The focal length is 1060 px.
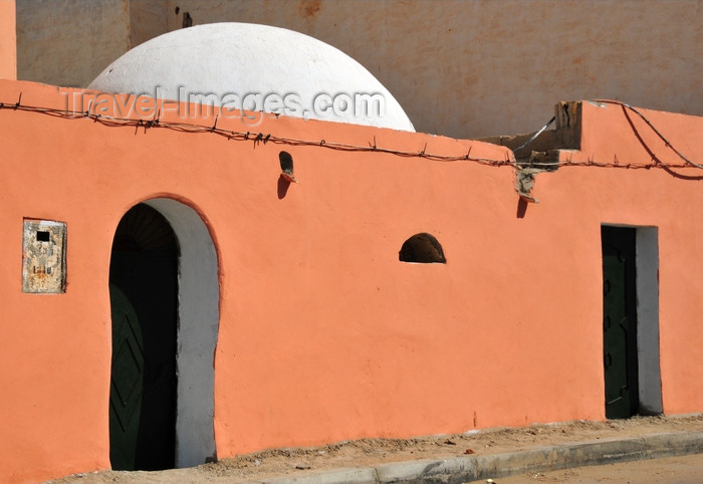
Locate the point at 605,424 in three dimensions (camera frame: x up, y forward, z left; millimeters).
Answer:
(-1703, 9891, -2369)

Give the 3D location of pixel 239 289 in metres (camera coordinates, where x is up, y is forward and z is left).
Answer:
(-0.34, 7.55, 0.80)

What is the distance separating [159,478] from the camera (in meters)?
6.89

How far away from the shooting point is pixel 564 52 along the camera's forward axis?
12367 mm

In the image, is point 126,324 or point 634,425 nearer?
point 126,324

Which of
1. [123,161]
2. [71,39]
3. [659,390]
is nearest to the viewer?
[123,161]

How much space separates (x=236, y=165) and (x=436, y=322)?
2302mm

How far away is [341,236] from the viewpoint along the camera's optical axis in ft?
27.0

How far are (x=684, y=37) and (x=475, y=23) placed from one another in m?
2.50

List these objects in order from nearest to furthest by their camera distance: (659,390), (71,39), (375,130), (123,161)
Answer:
1. (123,161)
2. (375,130)
3. (659,390)
4. (71,39)

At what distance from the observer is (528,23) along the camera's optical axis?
12.6m

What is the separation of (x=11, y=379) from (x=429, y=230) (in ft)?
12.3

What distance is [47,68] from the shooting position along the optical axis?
15.1 metres

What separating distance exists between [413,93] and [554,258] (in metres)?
4.25

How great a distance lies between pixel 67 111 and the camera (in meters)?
6.68

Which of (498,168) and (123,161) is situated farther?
(498,168)

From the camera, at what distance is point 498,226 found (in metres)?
9.35

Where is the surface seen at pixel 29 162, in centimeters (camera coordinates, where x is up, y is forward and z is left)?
(49, 651, 198)

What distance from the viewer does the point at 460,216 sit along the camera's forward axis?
9.06 m

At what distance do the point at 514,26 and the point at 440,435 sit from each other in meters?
5.84

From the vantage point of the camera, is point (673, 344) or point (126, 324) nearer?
point (126, 324)

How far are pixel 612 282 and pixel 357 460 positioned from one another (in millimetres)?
4077

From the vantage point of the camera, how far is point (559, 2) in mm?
12398
